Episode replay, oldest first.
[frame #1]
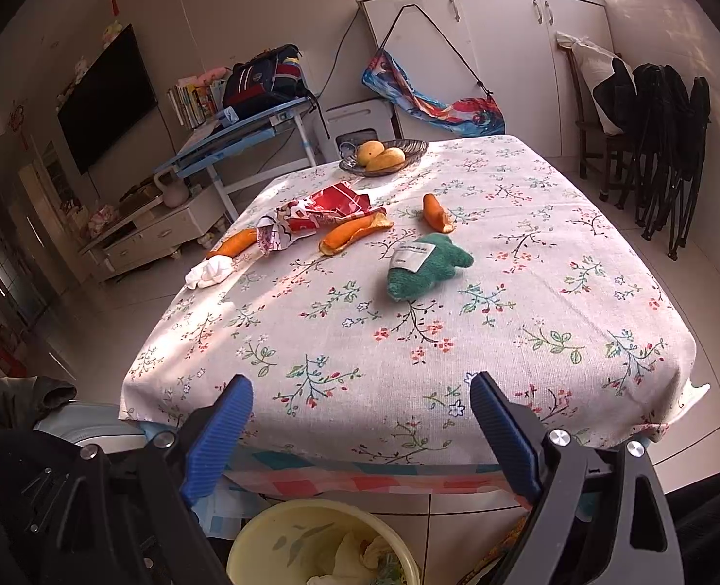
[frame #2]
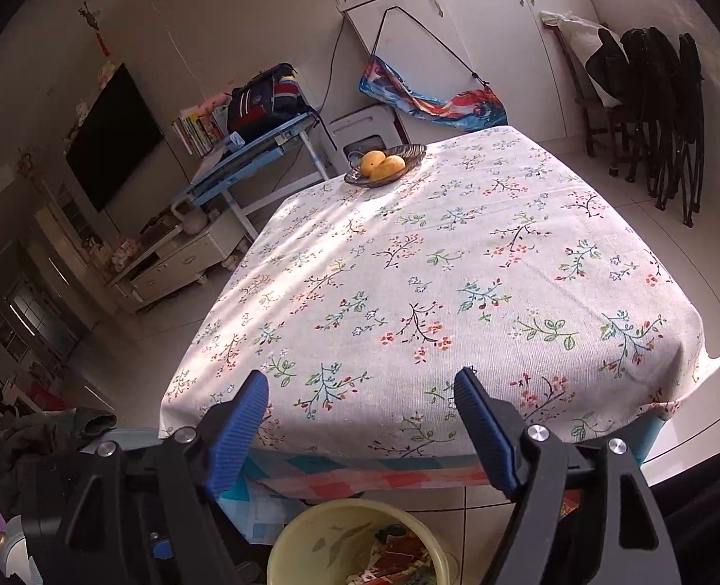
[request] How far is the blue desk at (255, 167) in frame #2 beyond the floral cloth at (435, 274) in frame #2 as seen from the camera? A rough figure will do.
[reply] 0.90 meters
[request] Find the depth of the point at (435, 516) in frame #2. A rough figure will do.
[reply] 0.41 meters
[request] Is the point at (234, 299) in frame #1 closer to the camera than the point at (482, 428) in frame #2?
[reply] no
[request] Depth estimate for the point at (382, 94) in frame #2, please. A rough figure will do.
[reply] 1.05 meters
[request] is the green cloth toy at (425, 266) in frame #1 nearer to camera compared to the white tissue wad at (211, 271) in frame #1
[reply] yes
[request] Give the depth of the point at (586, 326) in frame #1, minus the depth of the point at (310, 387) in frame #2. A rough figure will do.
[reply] -0.06 meters
